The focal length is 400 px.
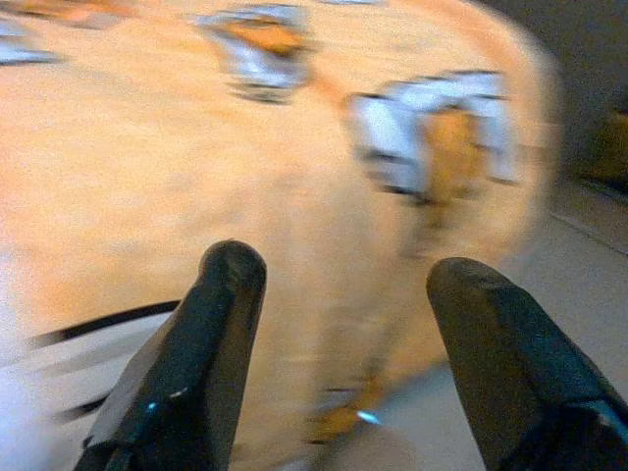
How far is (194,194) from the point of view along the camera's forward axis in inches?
9.61

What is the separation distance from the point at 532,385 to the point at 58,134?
0.258m

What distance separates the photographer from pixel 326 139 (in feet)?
1.047

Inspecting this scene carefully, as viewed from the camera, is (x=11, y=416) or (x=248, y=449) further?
(x=248, y=449)

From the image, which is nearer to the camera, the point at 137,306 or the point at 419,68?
the point at 137,306

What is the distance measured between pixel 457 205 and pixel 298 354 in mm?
247

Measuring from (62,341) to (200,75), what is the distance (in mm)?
236

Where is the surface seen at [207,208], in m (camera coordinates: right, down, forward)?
(-0.068, -0.018, 0.245)

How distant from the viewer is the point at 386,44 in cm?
45.1

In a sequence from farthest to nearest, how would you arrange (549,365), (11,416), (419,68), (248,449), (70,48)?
(419,68) > (70,48) > (248,449) > (11,416) > (549,365)

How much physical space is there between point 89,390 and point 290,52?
33.9 centimetres

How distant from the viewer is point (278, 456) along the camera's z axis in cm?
30.4

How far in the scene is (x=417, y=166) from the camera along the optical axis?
1.215 feet

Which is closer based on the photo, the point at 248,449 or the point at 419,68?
the point at 248,449

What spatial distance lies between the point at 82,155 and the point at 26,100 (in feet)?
0.176

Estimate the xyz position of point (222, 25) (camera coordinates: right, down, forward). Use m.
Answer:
(-0.101, -0.226, 0.418)

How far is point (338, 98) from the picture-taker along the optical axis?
0.354 meters

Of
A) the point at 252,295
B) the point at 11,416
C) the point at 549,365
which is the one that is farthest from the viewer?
the point at 11,416

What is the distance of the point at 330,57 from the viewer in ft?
1.320

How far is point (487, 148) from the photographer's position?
1.470 ft

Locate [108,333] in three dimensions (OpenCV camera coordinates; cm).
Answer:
(-10.6, 4.8, 20.0)

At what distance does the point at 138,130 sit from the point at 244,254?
19.3 centimetres

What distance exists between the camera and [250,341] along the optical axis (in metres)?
0.092
